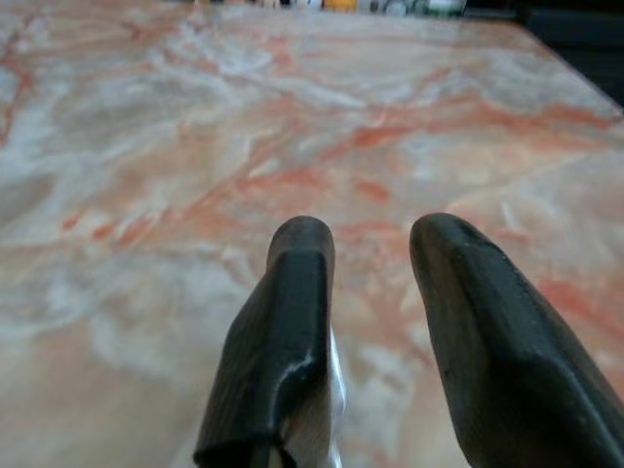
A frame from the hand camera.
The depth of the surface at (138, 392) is 16.1 cm.
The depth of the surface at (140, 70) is 42.3 cm.
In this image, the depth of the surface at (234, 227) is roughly 24.0 cm.
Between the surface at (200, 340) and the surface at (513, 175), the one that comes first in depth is the surface at (200, 340).
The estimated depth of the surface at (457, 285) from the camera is 7.2 cm.
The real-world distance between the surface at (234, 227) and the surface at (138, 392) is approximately 10.7 cm.
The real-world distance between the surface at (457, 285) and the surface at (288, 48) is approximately 50.4 cm.
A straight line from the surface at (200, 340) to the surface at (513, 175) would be 25.4 cm long.
